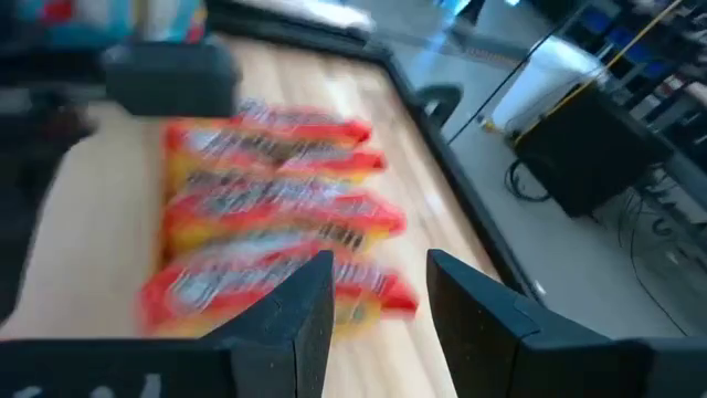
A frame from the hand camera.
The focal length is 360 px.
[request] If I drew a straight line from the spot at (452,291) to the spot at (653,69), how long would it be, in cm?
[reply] Around 314.9 centimetres.
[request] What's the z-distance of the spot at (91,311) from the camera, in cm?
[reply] The camera is 21.6 centimetres from the spot at (91,311).
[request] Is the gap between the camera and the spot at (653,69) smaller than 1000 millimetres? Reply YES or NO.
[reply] NO
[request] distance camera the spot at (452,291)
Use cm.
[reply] Looks like 8.6 centimetres.
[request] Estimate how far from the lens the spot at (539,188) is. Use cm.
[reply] I'd say 229.4 centimetres.
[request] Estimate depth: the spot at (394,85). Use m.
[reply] It's 0.542 metres away.
